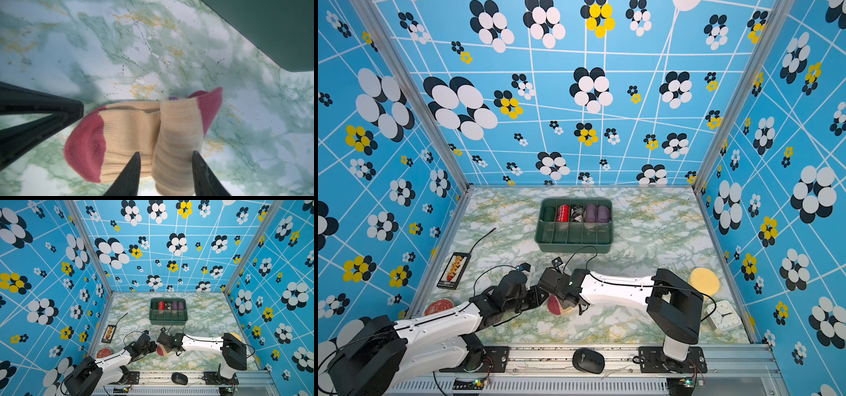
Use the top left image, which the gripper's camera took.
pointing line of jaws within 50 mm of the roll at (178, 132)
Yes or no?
Yes

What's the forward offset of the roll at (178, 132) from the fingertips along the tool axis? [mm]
Something like 12 mm.

